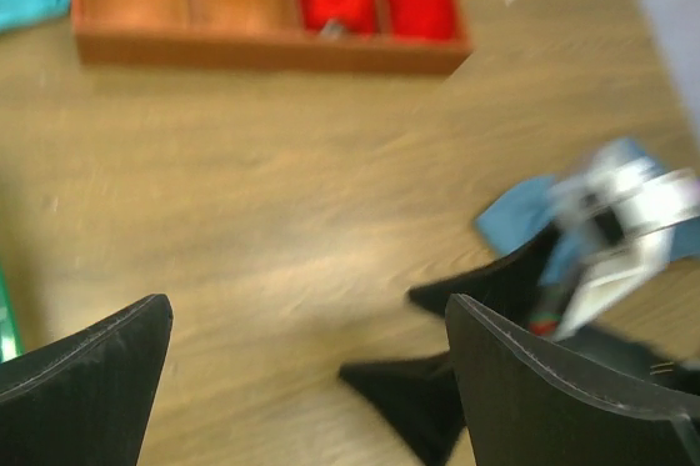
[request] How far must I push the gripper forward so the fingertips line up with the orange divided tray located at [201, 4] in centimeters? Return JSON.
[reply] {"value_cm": 36.5}
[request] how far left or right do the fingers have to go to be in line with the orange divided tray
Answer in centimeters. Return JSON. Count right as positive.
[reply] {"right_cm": -10.7}
